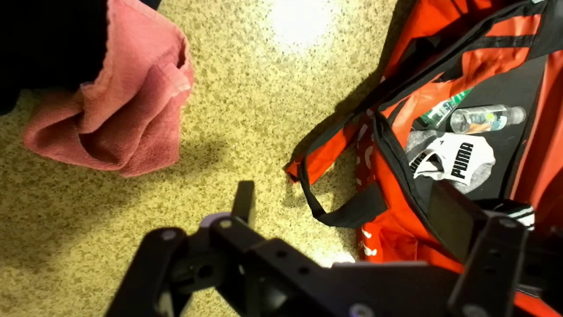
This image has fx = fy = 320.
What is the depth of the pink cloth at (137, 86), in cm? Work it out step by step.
Real span ≈ 16.4 cm
Opposite edges: (85, 166), (177, 27)
Span in the image = √((177 − 85)² + (166 − 27)²) = 167 px
Distance from the camera = focal length × real span ÷ span in the image = 320 × 16.4 ÷ 167 = 31.4 cm
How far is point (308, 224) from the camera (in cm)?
46.9
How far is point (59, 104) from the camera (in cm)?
28.7
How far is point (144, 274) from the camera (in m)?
0.088
